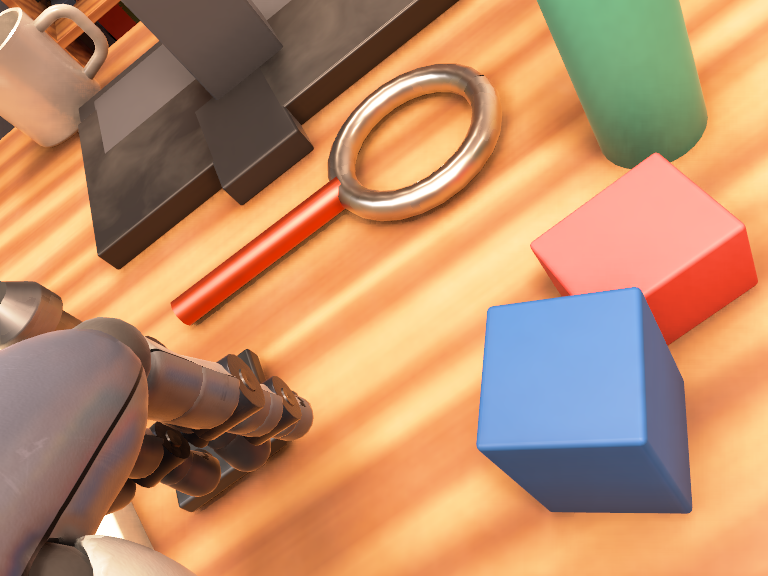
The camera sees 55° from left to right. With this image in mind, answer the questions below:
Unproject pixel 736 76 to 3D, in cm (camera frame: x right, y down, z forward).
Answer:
(15.8, -9.5, 32.7)

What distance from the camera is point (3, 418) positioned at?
98mm

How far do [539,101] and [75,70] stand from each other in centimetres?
44.1

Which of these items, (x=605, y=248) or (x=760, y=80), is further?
(x=760, y=80)

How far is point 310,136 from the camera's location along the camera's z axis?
1.531 feet

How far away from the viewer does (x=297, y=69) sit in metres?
0.477

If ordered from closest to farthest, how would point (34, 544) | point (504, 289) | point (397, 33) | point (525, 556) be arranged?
point (34, 544), point (525, 556), point (504, 289), point (397, 33)

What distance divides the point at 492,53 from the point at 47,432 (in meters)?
0.371

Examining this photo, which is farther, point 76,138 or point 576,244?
point 76,138

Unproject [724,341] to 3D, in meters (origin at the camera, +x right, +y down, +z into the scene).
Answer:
(0.126, 0.020, 0.269)

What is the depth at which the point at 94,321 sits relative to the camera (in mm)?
137

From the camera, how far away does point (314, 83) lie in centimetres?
46.0

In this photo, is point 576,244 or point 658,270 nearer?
point 658,270

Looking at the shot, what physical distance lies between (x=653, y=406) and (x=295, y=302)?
0.738ft

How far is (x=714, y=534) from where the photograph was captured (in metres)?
0.239

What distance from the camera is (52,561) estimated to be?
89mm

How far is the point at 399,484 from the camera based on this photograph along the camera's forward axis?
30.7 centimetres

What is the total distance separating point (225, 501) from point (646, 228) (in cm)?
22.7

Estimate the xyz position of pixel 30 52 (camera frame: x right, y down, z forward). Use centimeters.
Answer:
(-28.9, -19.2, 59.6)

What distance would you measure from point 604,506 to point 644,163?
0.128 meters

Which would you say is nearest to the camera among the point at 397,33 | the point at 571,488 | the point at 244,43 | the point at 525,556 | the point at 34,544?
the point at 34,544

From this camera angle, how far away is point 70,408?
106 millimetres

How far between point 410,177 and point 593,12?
157 millimetres
